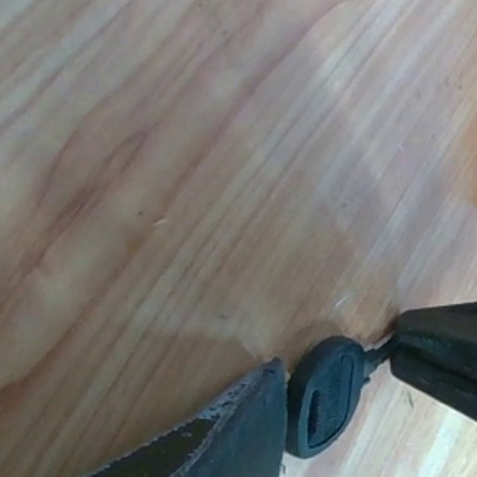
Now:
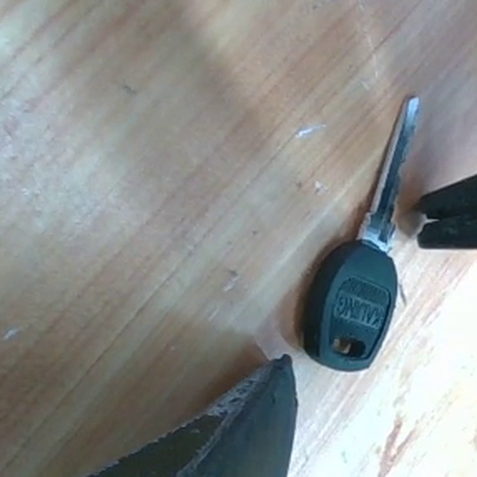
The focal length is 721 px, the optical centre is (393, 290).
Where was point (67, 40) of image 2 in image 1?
[185, 294]
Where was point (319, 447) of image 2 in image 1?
out of view
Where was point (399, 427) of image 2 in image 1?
out of view
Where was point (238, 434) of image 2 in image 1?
on the gripper
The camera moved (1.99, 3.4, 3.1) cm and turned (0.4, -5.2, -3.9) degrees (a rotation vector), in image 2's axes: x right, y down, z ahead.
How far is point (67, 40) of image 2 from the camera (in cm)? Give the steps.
In image 1: (185, 294)
Lens distortion: small
Without the rotation = (185, 294) rotated by (-0.4, 5.2, 3.9) degrees = (254, 287)
Parallax in y = 287 − 40 = 247 px
Pixels from centre = 287 − 290 = -3 px
Depth = (focal length × move down − pixels from centre × move ahead) ÷ parallax = (721 × 3.4 − (-3) × 3.1) ÷ 247 = (2451.4 − (-9.3)) ÷ 247 = 2460.7 ÷ 247 = 10.0 cm
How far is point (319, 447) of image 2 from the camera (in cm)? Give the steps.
In image 1: out of view, so can't triangulate
Depth ≈ 17.1 cm
